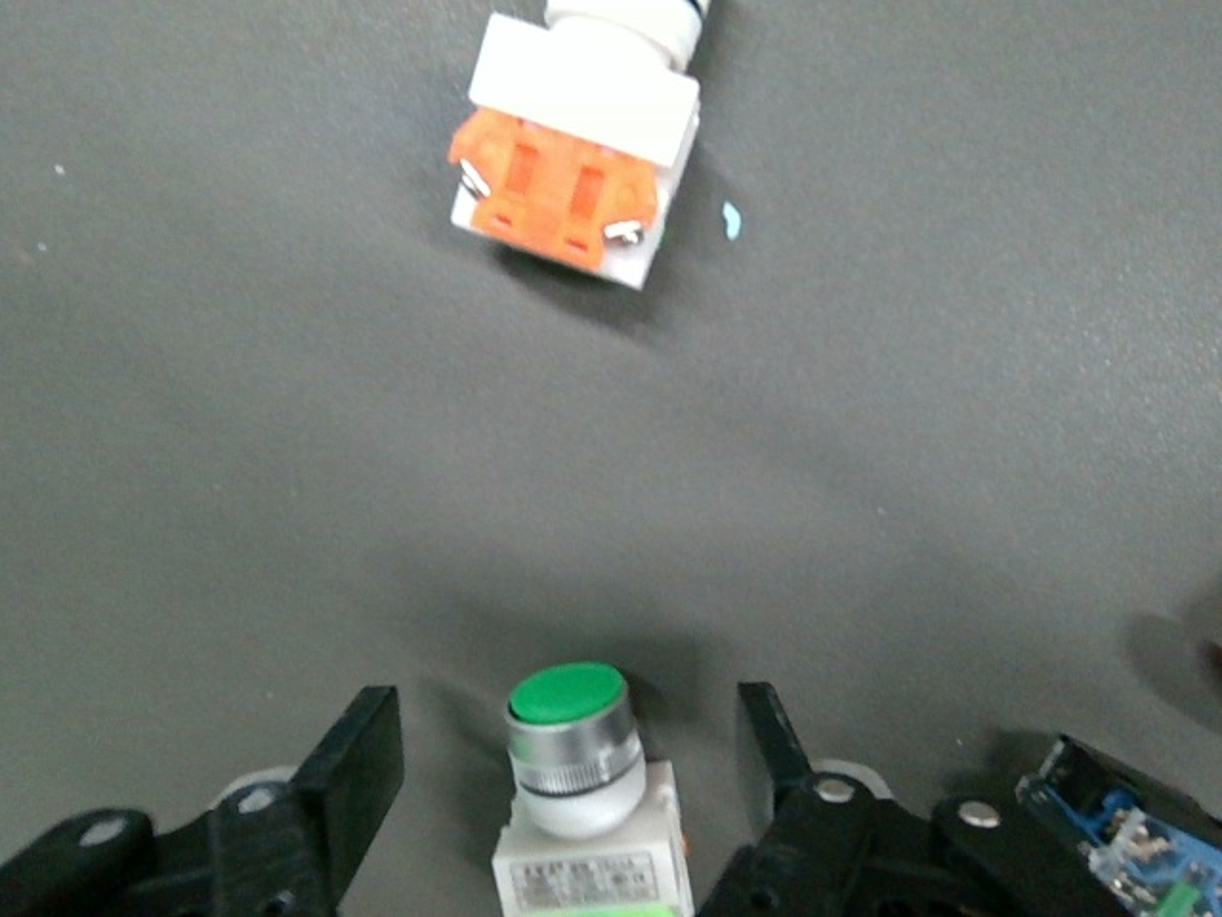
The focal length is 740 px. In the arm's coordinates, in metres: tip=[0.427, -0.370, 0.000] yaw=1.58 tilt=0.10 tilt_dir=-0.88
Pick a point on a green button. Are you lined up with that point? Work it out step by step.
Green button: at (579, 784)
Where the gripper would land: (570, 746)
Gap right in the image ≈ 0.004 m
Gap up in the image ≈ 0.000 m
Image right, in the arm's axes = (cos(yaw), sin(yaw)) = (cos(1.58), sin(1.58)) = (-0.009, 1.000)
Image up, in the arm's axes = (-sin(yaw), cos(yaw)) = (-1.000, -0.009)
Move = gap right × image right + gap up × image up = 0.004 × (-0.009, 1.000) + 0.000 × (-1.000, -0.009) = (0.000, 0.004) m
Goal = tip + move = (0.427, -0.370) + (0.000, 0.004) = (0.427, -0.366) m
Distance to move = √(0.000² + 0.004²) = 0.004 m
Lined up (within 0.02 m)? 0.004 < 0.02, so yes
